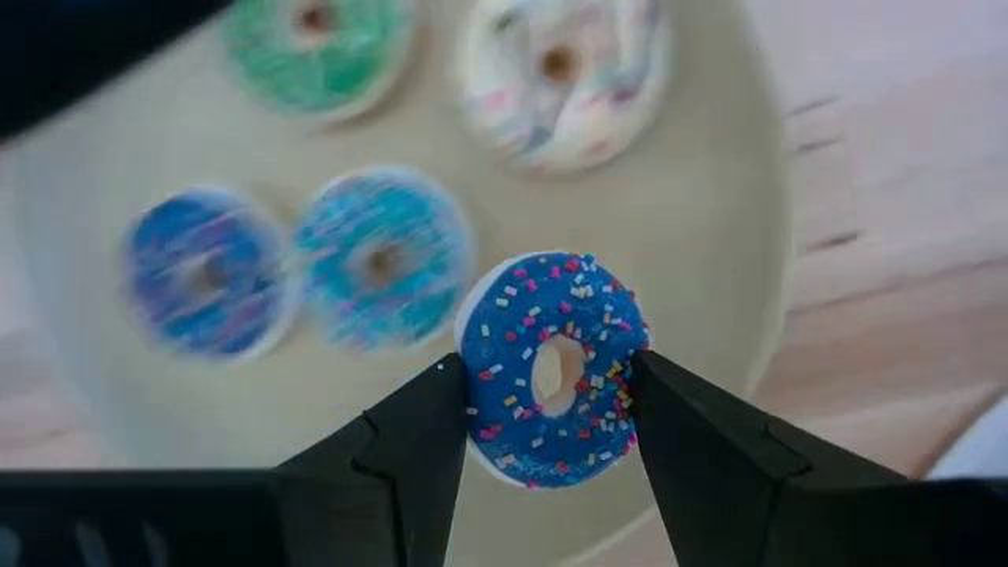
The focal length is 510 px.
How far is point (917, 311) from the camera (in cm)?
13.8
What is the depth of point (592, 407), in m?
0.10
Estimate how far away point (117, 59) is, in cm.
13.9
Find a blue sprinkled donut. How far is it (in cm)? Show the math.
Pixel: (383, 243)
Opposite edges: (366, 171), (406, 346)
Apparent size = sqrt((406 - 366)^2 + (346 - 171)^2) = 180 px
True size: about 4.6 cm
Distance = focal length * true size / apparent size = 510 * 4.6 / 180 = 13.0 cm
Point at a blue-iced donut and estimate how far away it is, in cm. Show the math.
Pixel: (552, 440)
Opposite edges: (539, 254), (573, 483)
Apparent size = sqrt((573 - 539)^2 + (483 - 254)^2) = 232 px
True size: about 4.6 cm
Distance = focal length * true size / apparent size = 510 * 4.6 / 232 = 10.1 cm
